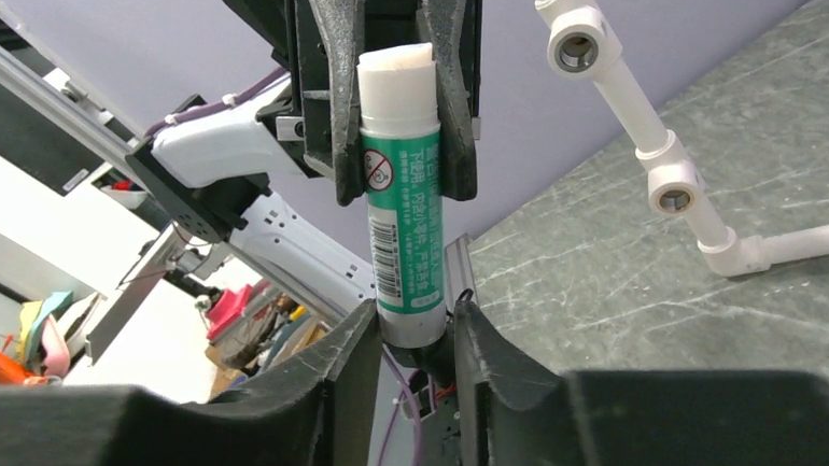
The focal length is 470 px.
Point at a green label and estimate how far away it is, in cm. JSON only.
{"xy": [399, 160], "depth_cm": 10.3}
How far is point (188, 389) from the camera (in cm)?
287.5
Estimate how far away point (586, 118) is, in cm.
75.3
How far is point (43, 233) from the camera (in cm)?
276.5
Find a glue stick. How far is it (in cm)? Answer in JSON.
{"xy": [396, 70], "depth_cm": 9.9}
